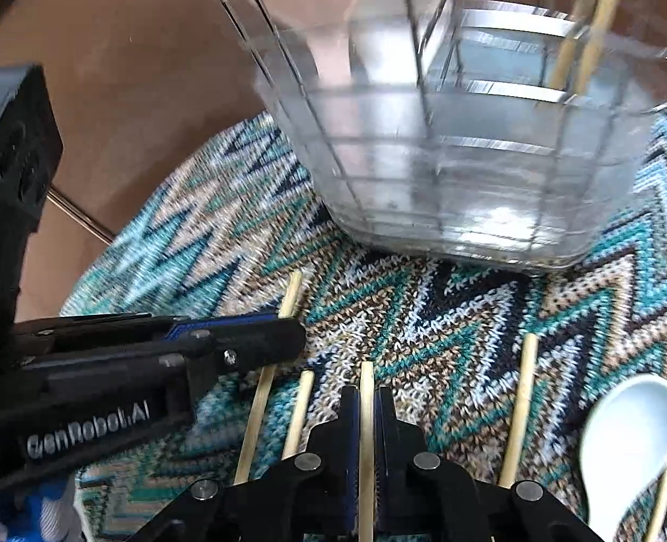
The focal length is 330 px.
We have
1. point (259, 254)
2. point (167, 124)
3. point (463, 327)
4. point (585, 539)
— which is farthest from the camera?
point (167, 124)

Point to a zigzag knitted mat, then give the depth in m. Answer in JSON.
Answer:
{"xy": [438, 311], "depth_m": 0.139}

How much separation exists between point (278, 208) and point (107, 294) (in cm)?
16.1

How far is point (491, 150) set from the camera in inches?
3.29

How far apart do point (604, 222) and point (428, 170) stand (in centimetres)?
7.6

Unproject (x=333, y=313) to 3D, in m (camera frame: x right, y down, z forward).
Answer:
(0.000, 0.020, 0.154)

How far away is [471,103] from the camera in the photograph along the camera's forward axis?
0.07 meters

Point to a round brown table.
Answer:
(143,53)

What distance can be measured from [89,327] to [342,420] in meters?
0.11

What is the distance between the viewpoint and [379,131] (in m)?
0.09

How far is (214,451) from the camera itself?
138mm

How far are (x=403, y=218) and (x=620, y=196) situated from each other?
0.09 metres

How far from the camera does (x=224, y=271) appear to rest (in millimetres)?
188

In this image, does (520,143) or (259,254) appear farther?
(259,254)

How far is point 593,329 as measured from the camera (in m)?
0.11

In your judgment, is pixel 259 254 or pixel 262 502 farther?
pixel 259 254

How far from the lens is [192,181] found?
23.9cm

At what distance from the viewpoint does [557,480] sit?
8.8 centimetres

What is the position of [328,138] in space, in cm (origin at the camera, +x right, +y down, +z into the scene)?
(-0.2, -4.4, 10.4)

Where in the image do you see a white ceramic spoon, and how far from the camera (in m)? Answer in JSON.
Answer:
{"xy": [626, 440], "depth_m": 0.074}

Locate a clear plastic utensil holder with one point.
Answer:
[465,134]
